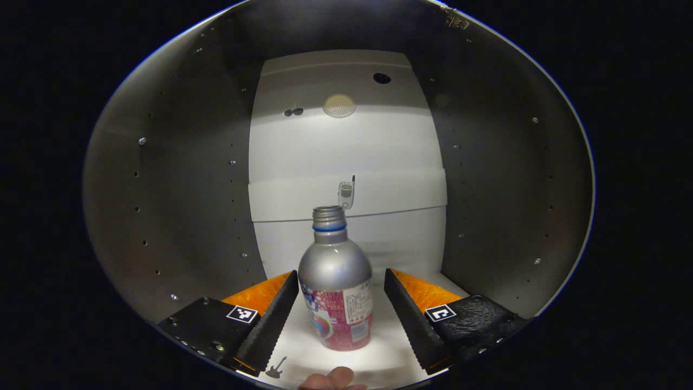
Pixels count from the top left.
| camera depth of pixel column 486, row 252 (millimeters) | 162 |
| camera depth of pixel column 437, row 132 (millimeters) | 267 |
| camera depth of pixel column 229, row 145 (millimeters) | 208 |
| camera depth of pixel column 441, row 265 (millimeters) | 277 |
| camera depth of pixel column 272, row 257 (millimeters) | 269 |
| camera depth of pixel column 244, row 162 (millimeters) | 254 |
